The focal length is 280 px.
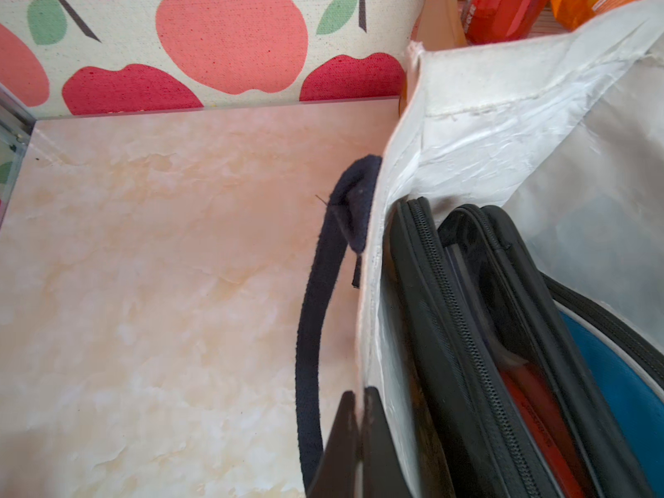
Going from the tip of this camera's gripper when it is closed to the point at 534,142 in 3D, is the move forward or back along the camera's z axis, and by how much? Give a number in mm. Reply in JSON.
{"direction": "forward", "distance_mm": 61}

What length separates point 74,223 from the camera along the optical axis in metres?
0.361

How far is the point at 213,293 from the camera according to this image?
329mm

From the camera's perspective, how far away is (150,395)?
0.293 meters

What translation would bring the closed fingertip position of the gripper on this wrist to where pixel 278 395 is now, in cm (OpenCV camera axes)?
(-6.1, 9.0, 19.5)

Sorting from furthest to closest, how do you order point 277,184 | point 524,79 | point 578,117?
point 277,184 → point 578,117 → point 524,79

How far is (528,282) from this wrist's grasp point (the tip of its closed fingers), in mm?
112

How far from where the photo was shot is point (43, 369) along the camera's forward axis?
302mm

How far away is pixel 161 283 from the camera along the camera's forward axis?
334 millimetres

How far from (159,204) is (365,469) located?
0.392 metres

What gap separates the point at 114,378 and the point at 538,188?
41.3cm

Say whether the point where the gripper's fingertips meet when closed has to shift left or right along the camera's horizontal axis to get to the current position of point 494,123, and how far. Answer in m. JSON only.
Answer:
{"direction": "right", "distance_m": 0.074}

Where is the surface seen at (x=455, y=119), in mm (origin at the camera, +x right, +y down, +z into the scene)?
(57, -56, 124)

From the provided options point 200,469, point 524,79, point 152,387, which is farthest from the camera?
point 152,387

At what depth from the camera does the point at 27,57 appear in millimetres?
371

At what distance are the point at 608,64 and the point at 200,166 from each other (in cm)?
40.9

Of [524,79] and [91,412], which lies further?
[91,412]

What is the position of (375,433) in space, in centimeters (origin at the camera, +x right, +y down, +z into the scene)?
(1.2, 4.5, 7.2)

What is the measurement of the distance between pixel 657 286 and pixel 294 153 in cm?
37.9

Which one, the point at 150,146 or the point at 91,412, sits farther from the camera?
the point at 150,146

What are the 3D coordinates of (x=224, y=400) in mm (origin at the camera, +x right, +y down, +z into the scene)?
(-105, 141, 290)

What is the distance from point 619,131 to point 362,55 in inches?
14.39

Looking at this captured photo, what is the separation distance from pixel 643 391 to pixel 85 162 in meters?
0.577

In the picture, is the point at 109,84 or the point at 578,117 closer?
the point at 578,117

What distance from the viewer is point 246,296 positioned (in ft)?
1.075

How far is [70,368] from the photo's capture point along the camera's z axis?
302 millimetres

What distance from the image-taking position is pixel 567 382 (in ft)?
0.394
